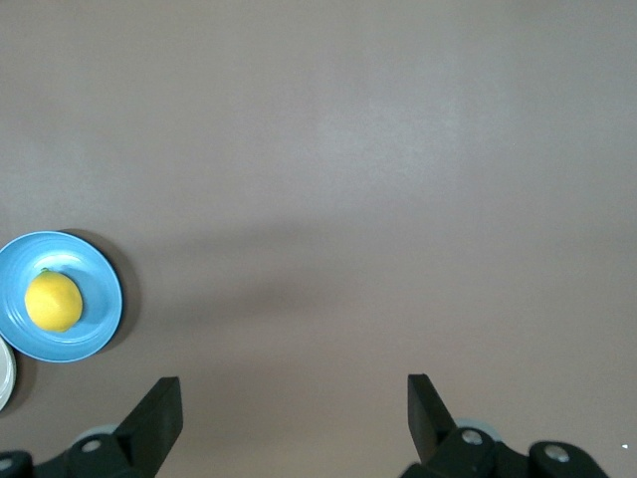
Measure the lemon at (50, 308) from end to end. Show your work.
Physical size ≈ 7.5 cm
Edge pixels: (41, 327), (67, 276)
Size in the image = √((67 - 41)² + (327 - 276)²) = 57 px
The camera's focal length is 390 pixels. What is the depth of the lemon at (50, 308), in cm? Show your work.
Distance from the camera = focal length × physical size / size in the image = 390 × 7.5 / 57 = 51.3 cm
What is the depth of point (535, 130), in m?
0.544
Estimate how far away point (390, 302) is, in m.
0.583
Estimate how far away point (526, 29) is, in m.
0.524
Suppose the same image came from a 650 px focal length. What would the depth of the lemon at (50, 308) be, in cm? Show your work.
Distance from the camera = focal length × physical size / size in the image = 650 × 7.5 / 57 = 85.5 cm
